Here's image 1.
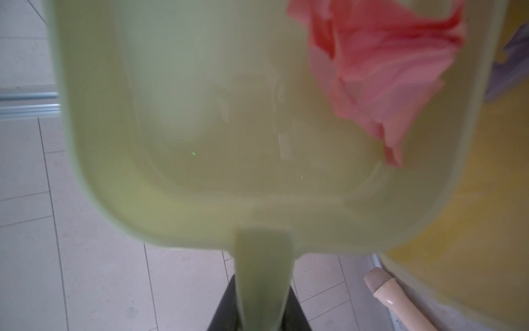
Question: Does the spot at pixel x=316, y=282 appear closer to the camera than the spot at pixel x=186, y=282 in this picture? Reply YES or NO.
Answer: NO

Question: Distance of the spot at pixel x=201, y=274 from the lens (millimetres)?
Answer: 344 mm

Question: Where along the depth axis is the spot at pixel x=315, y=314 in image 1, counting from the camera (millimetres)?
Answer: 383 mm

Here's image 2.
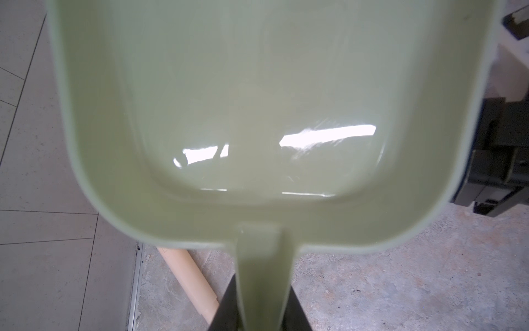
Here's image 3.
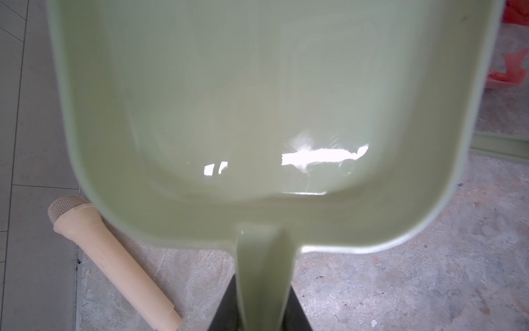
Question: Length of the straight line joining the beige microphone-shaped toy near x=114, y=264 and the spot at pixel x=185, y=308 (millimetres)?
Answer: 110 mm

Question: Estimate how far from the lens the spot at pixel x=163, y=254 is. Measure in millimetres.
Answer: 270 mm

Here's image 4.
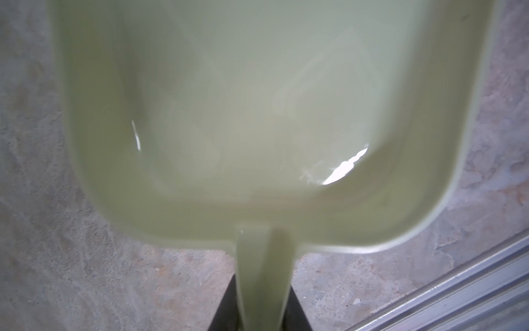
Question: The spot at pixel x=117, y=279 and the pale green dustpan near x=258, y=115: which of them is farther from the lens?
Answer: The spot at pixel x=117, y=279

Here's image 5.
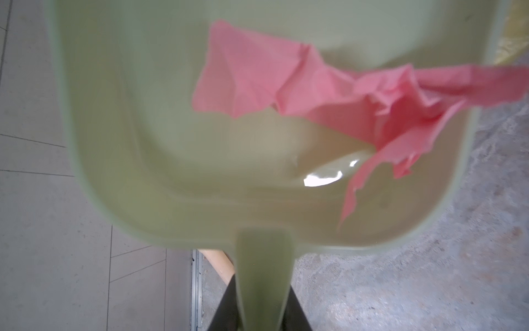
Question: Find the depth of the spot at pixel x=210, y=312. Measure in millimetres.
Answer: 420 mm

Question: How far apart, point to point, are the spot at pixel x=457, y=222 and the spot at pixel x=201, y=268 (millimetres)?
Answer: 509 mm

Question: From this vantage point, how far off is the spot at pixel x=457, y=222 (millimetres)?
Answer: 311 mm

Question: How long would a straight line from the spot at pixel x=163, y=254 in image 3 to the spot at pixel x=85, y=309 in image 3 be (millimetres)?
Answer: 143 mm

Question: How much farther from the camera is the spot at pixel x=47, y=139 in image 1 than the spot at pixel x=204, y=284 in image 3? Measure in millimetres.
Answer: 62 mm

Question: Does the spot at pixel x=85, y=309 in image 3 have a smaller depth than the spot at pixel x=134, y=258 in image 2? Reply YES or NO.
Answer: YES

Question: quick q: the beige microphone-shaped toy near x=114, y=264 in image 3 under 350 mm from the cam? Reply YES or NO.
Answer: YES

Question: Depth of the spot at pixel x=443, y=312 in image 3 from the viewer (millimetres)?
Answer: 236 mm

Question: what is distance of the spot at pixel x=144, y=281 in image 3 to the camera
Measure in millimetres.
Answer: 246 mm

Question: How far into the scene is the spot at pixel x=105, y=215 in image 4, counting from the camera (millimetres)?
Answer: 144 mm

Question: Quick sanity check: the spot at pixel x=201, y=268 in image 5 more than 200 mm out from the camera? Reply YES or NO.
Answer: YES

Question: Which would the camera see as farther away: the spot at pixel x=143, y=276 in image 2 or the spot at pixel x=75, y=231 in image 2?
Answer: The spot at pixel x=143, y=276 in image 2

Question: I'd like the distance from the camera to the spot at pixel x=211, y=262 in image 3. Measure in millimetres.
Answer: 264 mm

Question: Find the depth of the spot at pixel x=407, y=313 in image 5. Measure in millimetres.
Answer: 318 mm

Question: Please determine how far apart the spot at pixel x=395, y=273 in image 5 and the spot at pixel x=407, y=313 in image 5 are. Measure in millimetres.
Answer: 62 mm

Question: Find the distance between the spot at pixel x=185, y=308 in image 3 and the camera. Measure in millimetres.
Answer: 259 mm

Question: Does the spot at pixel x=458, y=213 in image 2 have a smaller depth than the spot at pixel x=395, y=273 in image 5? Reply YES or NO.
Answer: YES

